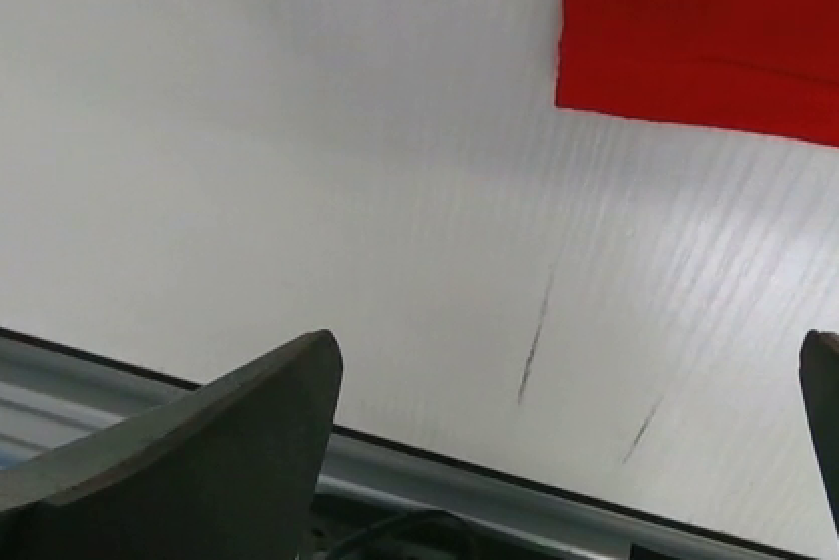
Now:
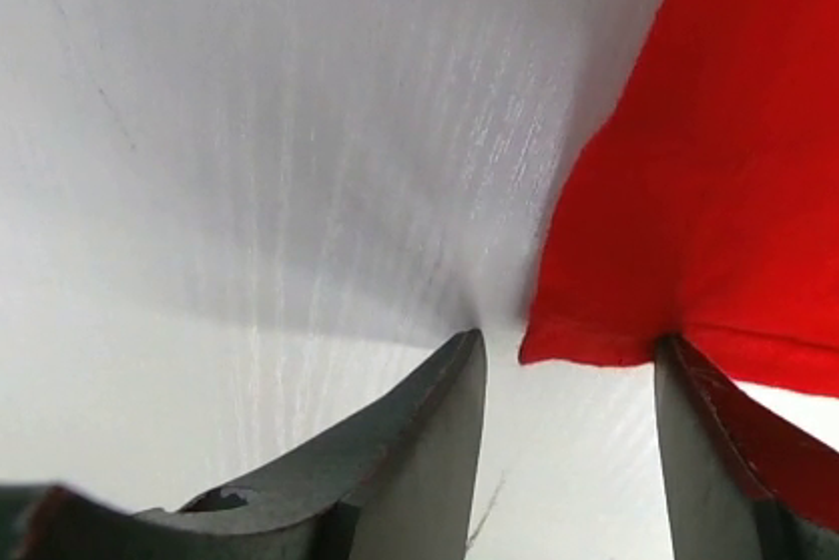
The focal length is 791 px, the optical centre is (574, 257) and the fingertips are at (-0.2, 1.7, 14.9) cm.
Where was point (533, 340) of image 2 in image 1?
[562, 74]
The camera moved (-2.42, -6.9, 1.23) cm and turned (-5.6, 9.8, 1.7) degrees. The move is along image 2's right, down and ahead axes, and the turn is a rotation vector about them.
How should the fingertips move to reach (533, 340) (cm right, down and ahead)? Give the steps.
In image 1: (562, 74)
Lens distortion: small
Corrected for the turn = (562, 74) rotated by (5.6, -9.8, -1.7) degrees = (416, -11)
Shift in y = -11 - 340 = -351 px
Pixels from centre = -11 - 257 = -268 px
Depth = (focal length × move down - pixels from centre × move ahead) / shift = (791 × (-6.9) - (-268) × 1.23) / (-351) = (-5457.9 - (-329.64)) / (-351) = -5128.26 / (-351) = 14.6 cm
Right of the camera = (x - centre x) × depth / focal length = (533 - 574) × 14.6 / 791 = -0.8 cm
Down from the camera = (y - centre y) × depth / focal length = (340 - 257) × 14.6 / 791 = 1.5 cm
From the fingertips = (right, down, depth) - fingertips = (-0.8, 1.5, 14.6) - (-0.2, 1.7, 14.9) = (-0.6, -0.2, -0.3) cm
Between the fingers? yes
